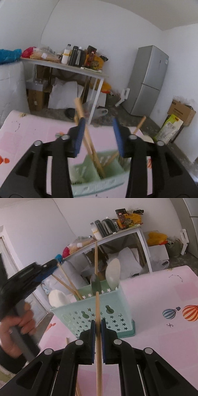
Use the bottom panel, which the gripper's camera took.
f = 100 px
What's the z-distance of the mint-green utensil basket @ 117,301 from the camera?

177 mm

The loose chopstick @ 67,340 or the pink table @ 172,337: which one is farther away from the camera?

The loose chopstick

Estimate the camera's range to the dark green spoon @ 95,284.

188 mm

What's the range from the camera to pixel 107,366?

202 mm

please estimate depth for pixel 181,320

197 mm

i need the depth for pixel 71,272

1119 mm

